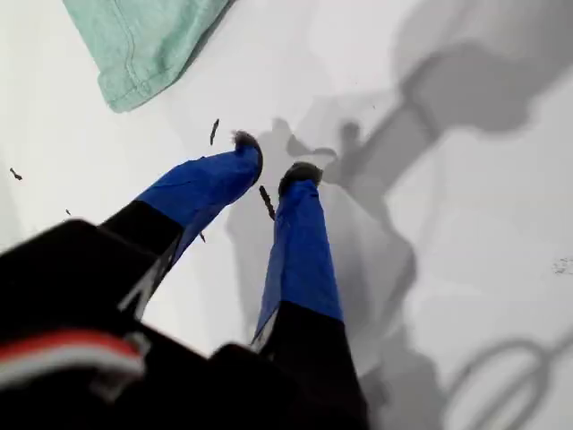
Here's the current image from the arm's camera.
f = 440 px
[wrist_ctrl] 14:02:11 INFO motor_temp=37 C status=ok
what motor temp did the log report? 37 C
What's the as-the-crow-flies distance from the surface at column 499, row 293 to the spot seen at column 273, row 166? around 10.6 cm
Give the depth of the surface at column 560, row 342 relative to the camera. around 16.5 cm
Tell me the distance between the camera and the spot seen at column 273, row 166. around 19.9 cm
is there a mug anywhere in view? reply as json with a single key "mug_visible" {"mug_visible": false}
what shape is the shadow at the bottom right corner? It's a rounded loop, like a ring.
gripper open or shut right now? slightly open
